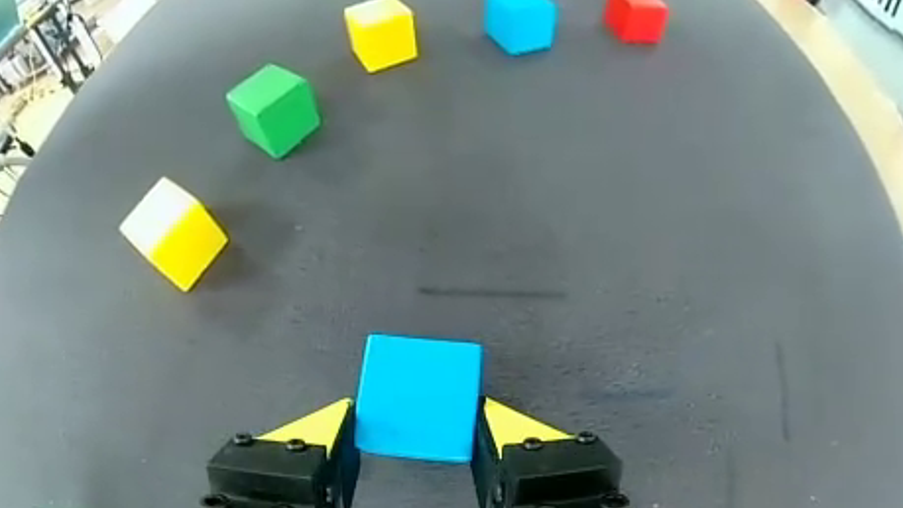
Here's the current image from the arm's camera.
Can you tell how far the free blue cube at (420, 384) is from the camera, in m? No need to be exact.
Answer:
The free blue cube at (420, 384) sits about 0.10 m away.
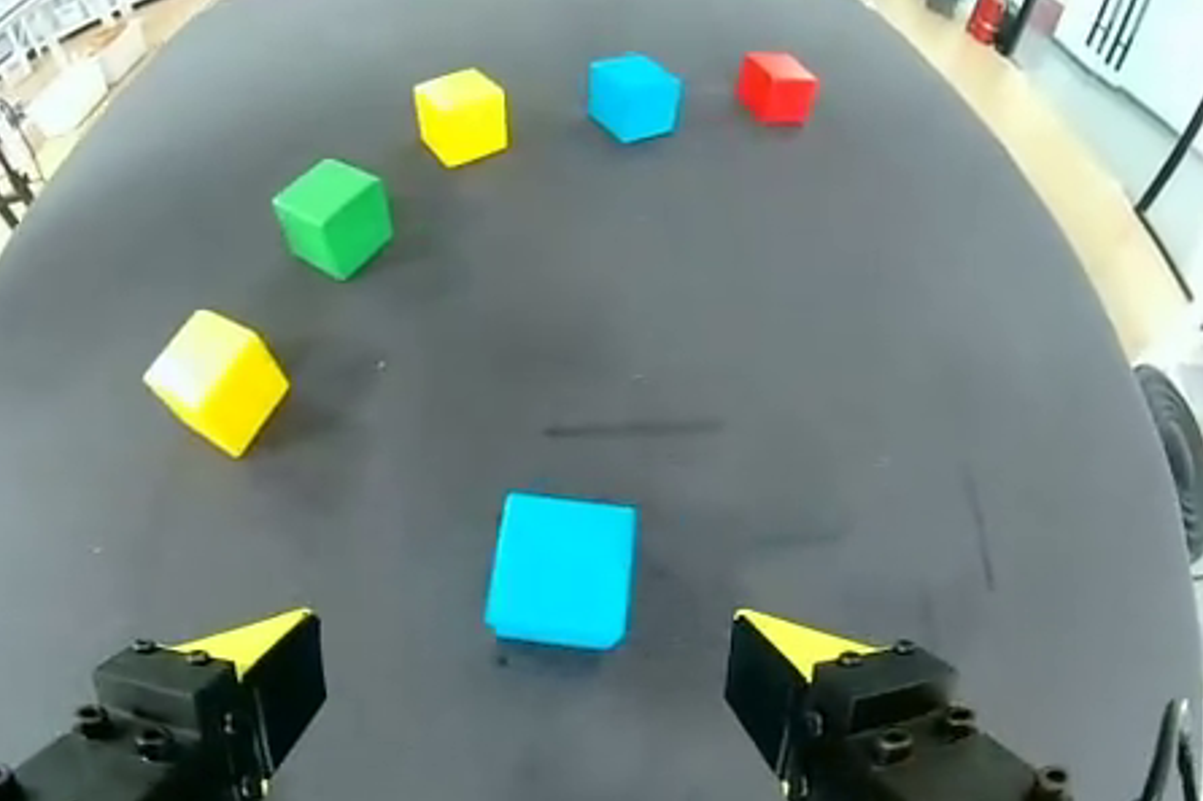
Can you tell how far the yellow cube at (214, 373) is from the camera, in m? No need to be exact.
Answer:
The yellow cube at (214, 373) sits about 0.14 m away.
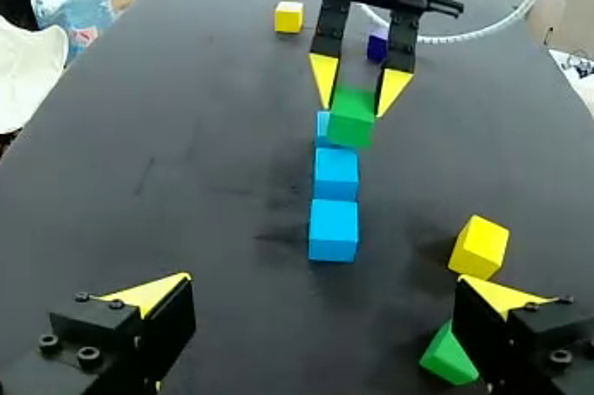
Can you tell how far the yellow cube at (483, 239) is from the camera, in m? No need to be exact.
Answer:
The yellow cube at (483, 239) sits about 0.22 m away.
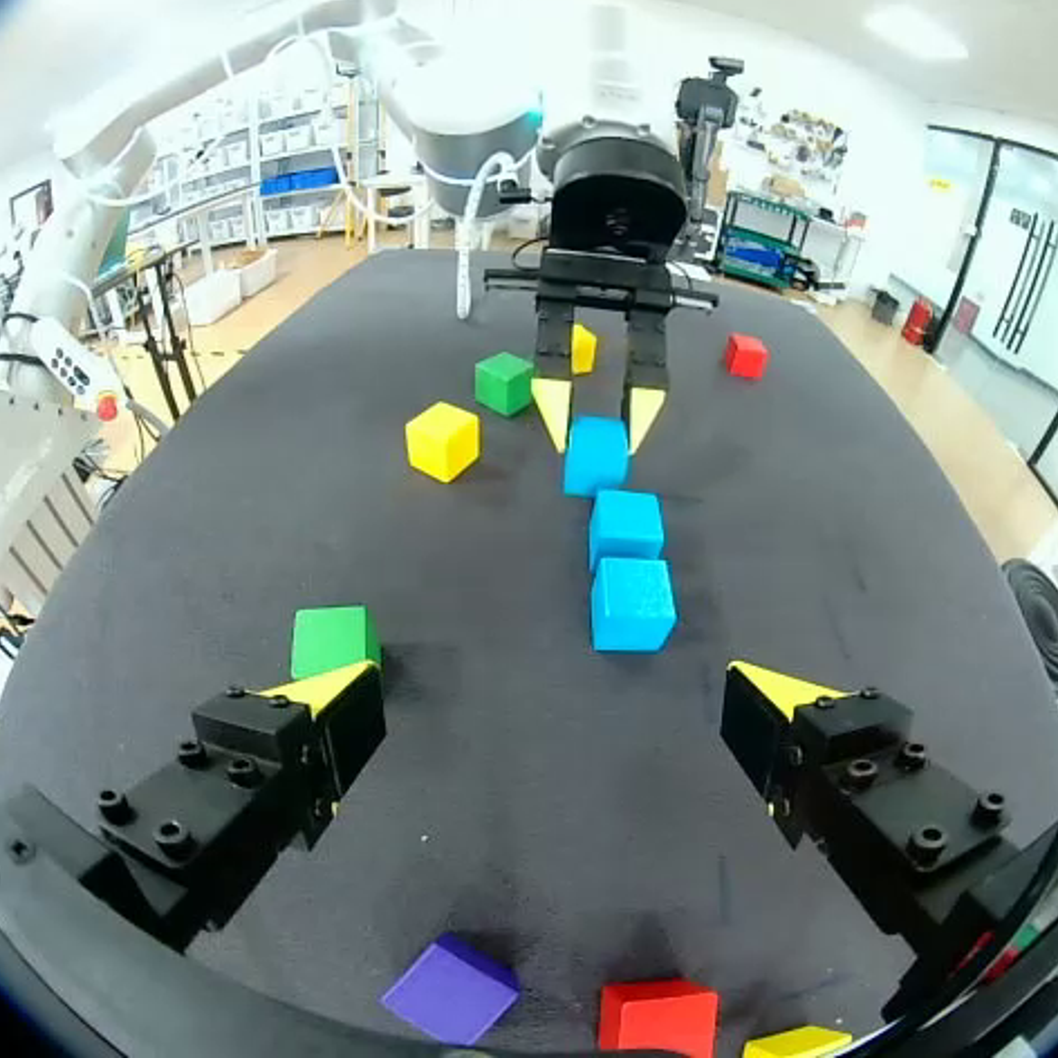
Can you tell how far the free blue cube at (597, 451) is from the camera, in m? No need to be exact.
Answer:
The free blue cube at (597, 451) sits about 0.24 m away.
